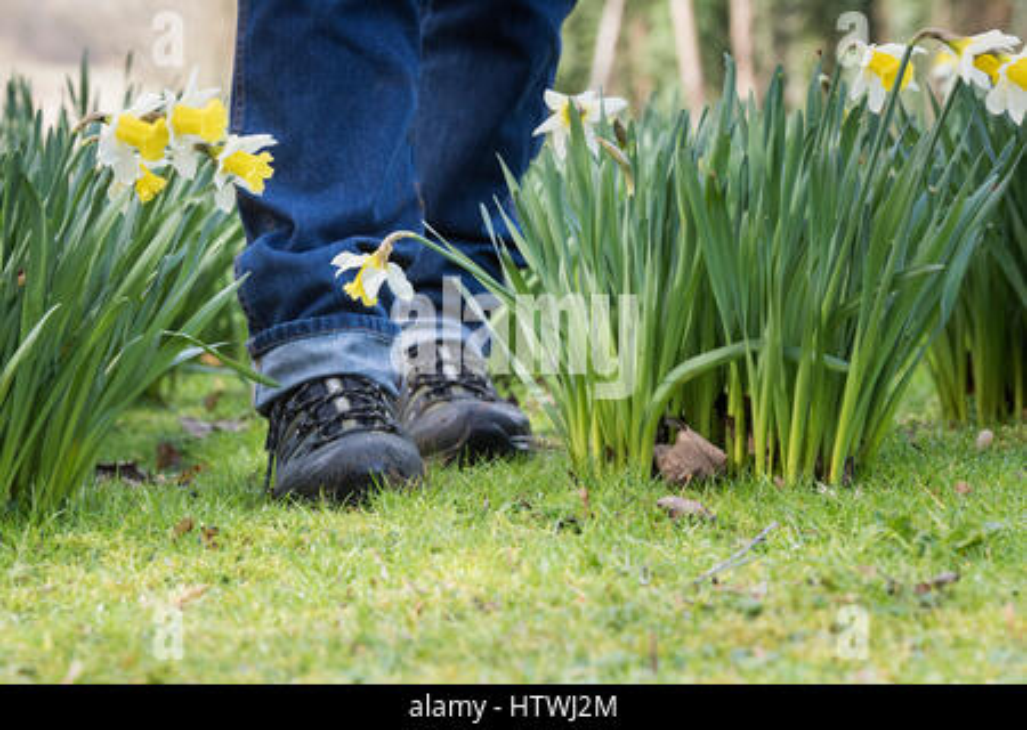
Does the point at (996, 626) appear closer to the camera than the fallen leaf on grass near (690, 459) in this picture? yep
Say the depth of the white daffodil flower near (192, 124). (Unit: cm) 121.2 cm
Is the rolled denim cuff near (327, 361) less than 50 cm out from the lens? nope
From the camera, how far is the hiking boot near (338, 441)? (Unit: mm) 1298 mm
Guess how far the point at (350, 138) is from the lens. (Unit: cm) 133.2 cm
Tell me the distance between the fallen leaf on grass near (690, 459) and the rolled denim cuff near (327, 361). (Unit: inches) 11.7 in
